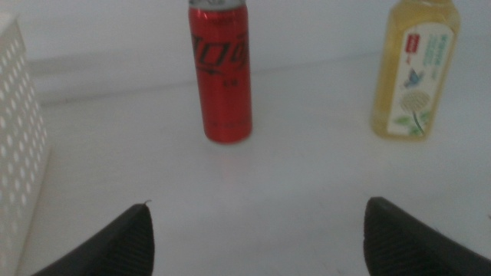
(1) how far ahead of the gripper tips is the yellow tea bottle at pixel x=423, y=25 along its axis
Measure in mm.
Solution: 230 mm
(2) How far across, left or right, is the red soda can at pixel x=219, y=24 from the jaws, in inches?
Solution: left 1.0 in
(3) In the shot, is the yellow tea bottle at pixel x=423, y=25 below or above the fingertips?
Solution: above
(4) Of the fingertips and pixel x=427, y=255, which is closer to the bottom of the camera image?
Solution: pixel x=427, y=255
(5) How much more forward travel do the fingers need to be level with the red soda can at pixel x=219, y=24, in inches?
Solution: 8.5 in
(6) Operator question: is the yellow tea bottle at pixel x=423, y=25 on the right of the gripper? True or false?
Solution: true
